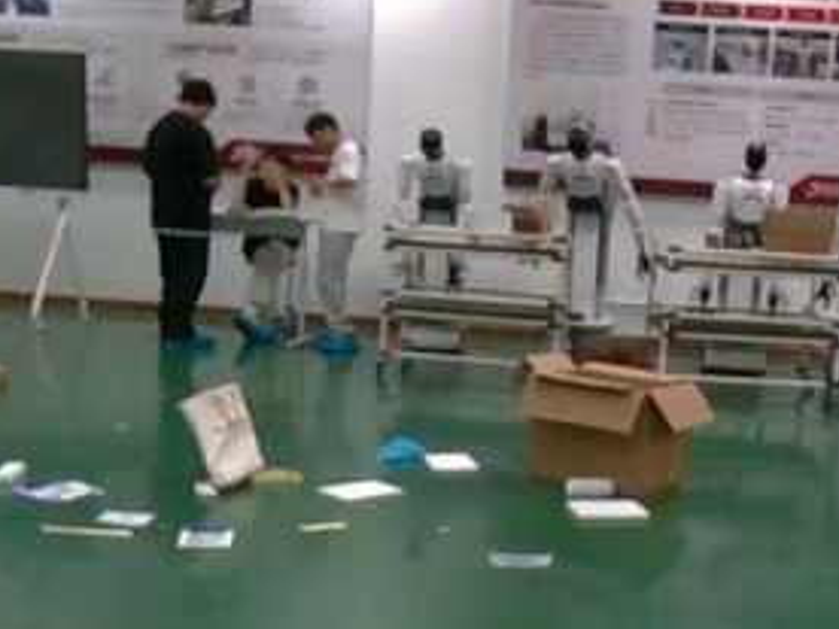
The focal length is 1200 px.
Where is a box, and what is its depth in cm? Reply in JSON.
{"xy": [618, 423], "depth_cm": 436.1}
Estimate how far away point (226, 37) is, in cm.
657.8
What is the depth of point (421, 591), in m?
3.411
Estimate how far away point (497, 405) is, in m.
5.500
